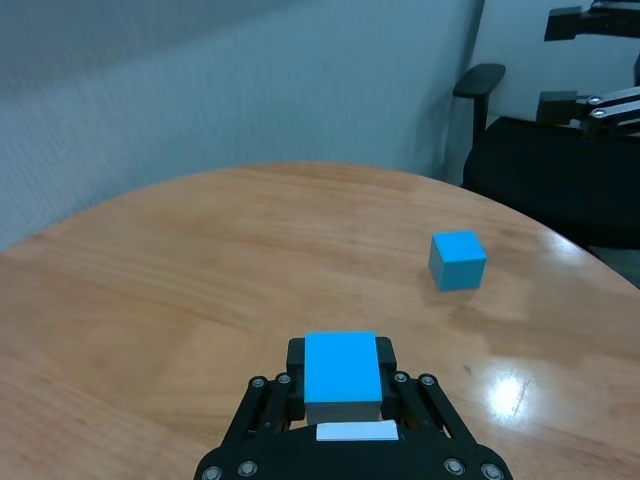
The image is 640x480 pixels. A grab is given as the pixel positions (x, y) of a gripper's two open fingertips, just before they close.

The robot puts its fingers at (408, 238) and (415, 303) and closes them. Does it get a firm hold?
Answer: No

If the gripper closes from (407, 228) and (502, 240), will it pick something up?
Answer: No

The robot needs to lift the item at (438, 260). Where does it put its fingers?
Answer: [[418, 272], [489, 265]]

